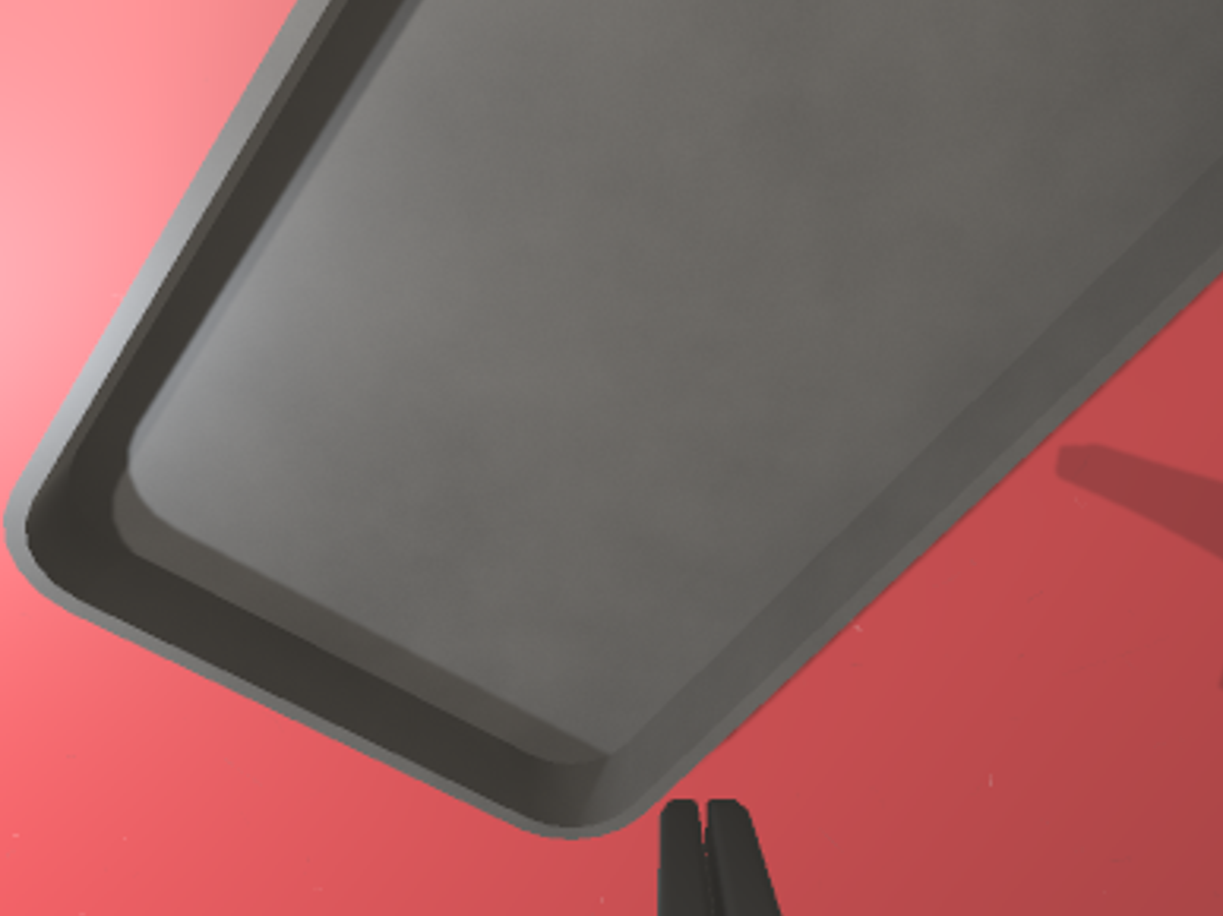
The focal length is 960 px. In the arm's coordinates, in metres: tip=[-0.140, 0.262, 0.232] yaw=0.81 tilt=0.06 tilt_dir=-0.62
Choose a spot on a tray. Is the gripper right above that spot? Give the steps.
Tray: pixel (690, 229)
Spot straight below the gripper: (620, 263)
Gap right in the picture: about 0.015 m
Gap up in the picture: about 0.007 m
Picture right, in the arm's axes = (cos(yaw), sin(yaw)) = (cos(0.81), sin(0.81)) = (0.689, 0.724)
Picture up, in the arm's axes = (-sin(yaw), cos(yaw)) = (-0.724, 0.689)
Move = gap right * picture right + gap up * picture up = 0.015 * (0.689, 0.724) + 0.007 * (-0.724, 0.689) = (0.005, 0.016) m
Goal = tip + move = (-0.140, 0.262) + (0.005, 0.016) = (-0.135, 0.278) m
Distance to move = sqrt(0.005^2 + 0.016^2) = 0.017 m
Lined up (within 0.02 m)? 0.017 < 0.02, so yes
